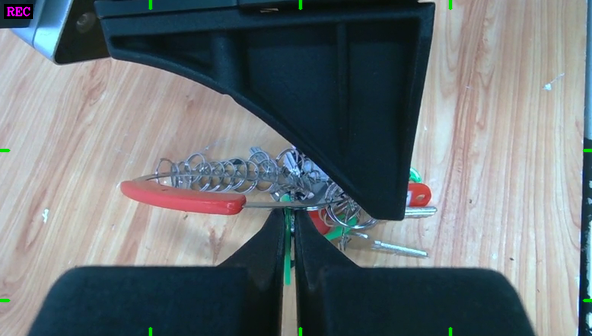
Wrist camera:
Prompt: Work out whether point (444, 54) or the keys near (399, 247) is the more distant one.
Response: Point (444, 54).

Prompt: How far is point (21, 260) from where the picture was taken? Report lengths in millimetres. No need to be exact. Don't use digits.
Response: Two hundred forty-eight millimetres.

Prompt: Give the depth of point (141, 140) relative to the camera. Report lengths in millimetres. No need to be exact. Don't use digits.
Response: Two hundred fifty-nine millimetres.

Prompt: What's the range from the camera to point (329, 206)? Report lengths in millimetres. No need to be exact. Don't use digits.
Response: One hundred eighty-one millimetres.

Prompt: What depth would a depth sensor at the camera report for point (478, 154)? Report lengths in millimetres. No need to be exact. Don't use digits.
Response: One hundred ninety-eight millimetres.

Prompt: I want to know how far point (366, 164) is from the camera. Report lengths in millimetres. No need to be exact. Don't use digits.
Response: One hundred nineteen millimetres.

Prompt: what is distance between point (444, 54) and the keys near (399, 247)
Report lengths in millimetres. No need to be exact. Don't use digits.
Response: One hundred thirty-five millimetres.

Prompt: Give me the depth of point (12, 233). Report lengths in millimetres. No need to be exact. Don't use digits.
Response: Two hundred fifty-eight millimetres.

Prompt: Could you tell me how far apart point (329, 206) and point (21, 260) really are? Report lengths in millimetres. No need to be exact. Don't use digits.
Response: Two hundred forty-four millimetres.

